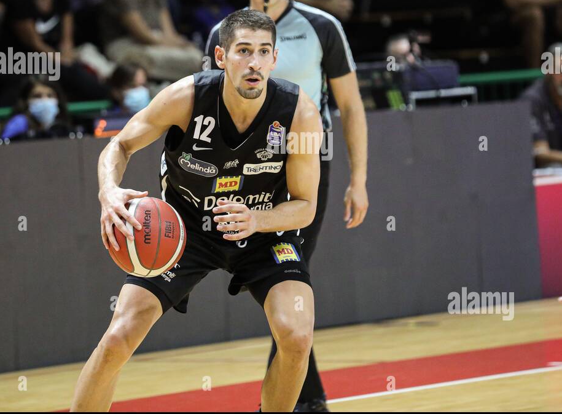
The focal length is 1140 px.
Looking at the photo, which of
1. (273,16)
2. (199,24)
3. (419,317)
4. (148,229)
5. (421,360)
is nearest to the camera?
(148,229)

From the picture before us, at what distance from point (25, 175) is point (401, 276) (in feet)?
9.84

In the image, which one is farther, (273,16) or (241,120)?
(273,16)

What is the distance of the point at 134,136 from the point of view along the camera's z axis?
4582mm

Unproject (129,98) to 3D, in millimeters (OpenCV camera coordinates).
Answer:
(-1159, -829, 8710)

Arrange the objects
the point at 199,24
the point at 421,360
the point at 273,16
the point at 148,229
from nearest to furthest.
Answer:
the point at 148,229, the point at 273,16, the point at 421,360, the point at 199,24

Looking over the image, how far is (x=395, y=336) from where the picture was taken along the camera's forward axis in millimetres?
8026

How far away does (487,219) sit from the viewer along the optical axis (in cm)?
903

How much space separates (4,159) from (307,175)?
3304mm

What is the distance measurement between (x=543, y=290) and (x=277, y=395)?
16.9 feet

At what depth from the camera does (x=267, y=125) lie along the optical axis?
4650 mm

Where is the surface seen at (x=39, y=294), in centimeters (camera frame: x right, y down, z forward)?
(-157, 57, 743)

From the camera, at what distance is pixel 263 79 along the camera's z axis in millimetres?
4528

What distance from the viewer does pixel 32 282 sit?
24.3 feet

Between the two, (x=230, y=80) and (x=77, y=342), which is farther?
(x=77, y=342)

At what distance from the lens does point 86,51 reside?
1029 cm

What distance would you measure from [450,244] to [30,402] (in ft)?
12.5

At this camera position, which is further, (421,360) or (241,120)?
(421,360)

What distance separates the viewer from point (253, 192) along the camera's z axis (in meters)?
4.75

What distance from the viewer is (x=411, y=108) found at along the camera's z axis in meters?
8.79

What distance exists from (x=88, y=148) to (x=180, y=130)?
2987 millimetres

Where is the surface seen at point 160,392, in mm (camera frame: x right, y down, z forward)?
(-682, 1045, 6449)
